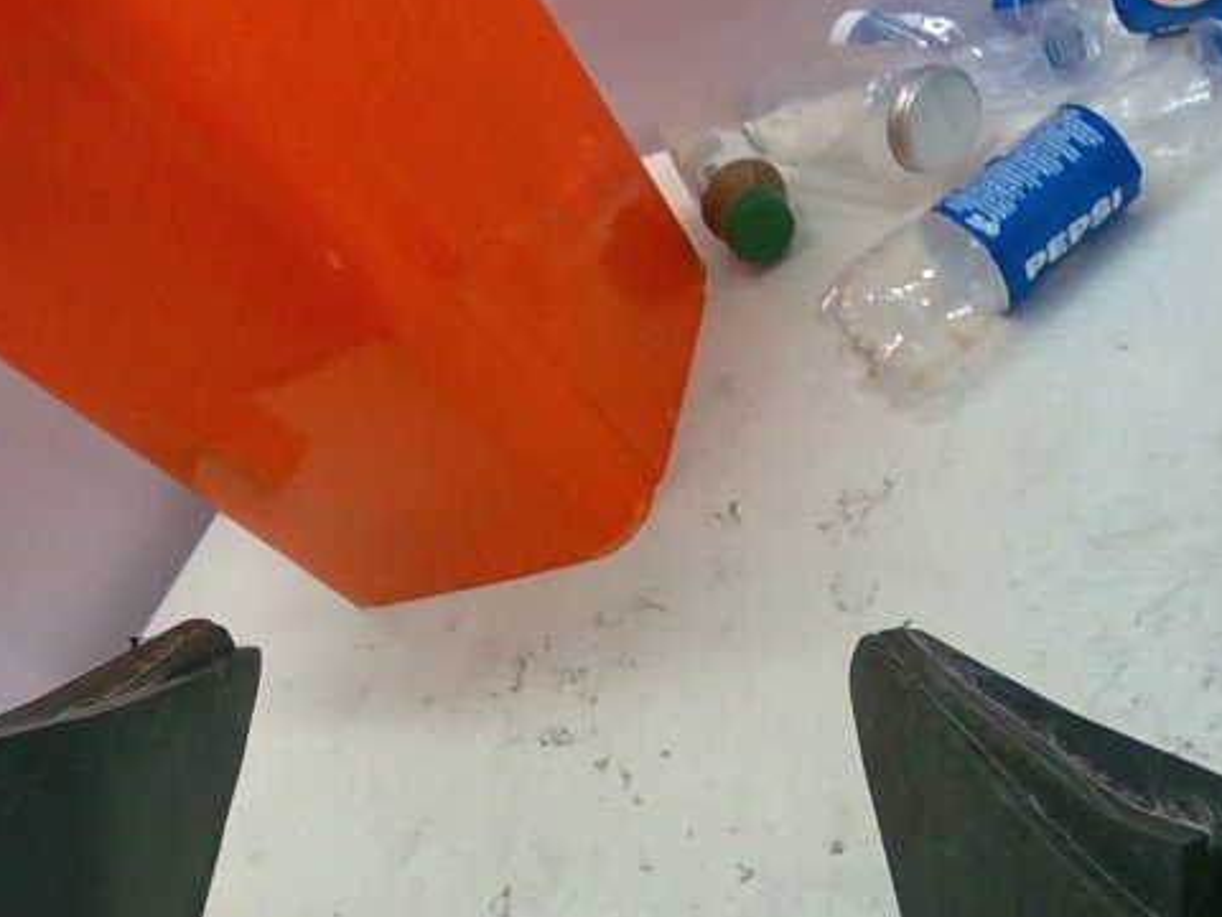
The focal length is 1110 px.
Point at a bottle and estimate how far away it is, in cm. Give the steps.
Position in the image: (963, 261)
Edges: (995, 159), (1071, 254)
Span in the image = sqrt((1071 - 995)**2 + (254 - 159)**2) = 122 px
Actual span ~ 5.4 cm
Depth = focal length * actual span / span in the image = 1110 * 5.4 / 122 = 49.1 cm
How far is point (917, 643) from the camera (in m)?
0.133
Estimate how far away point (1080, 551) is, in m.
0.412
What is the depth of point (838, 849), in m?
0.396
